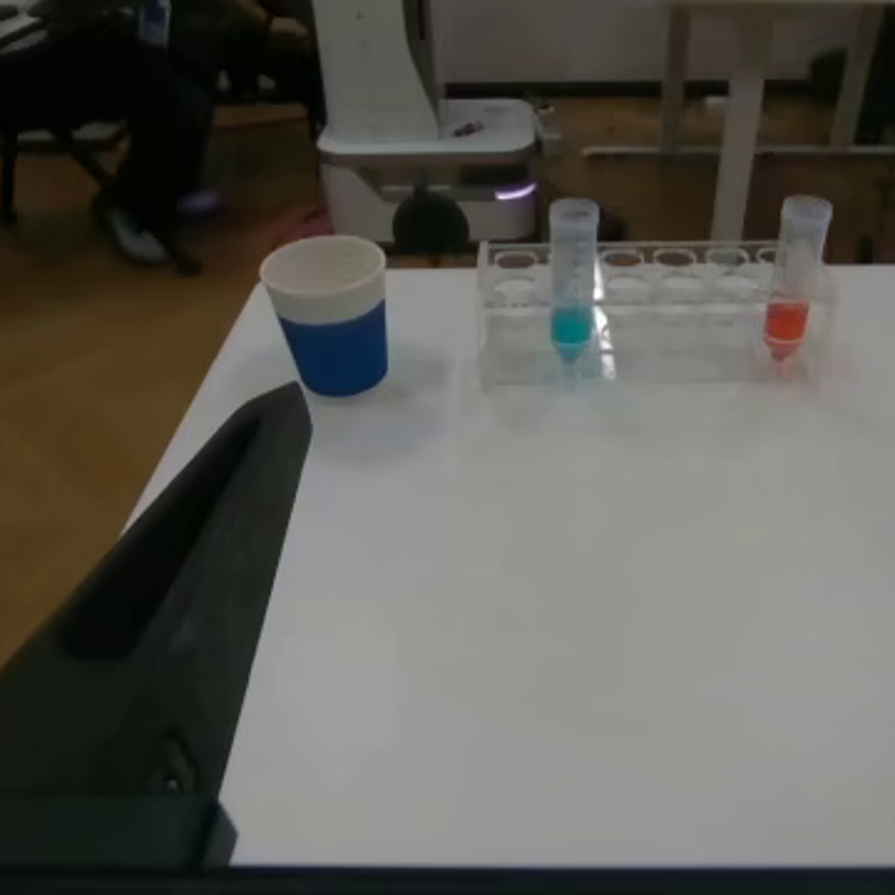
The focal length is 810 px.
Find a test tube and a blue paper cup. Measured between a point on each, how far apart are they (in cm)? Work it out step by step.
Test tube: pixel (809, 212), depth ≈ 49.8 cm
Blue paper cup: pixel (321, 274), depth ≈ 52.2 cm
Offset in the image plane ≈ 31.1 cm
Depth offset = 52.2 - 49.8 = 2.4 cm
Distance = √(offset in the image plane² + depth offset²) = √(31.1² + 2.4²) = 31.2 cm
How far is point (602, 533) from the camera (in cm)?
45.4
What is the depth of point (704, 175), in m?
2.666
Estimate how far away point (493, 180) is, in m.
2.158
